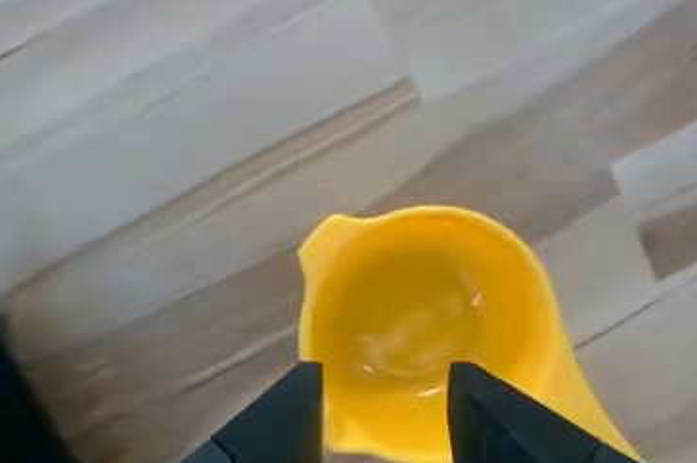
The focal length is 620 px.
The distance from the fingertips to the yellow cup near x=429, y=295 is 3.8 in.
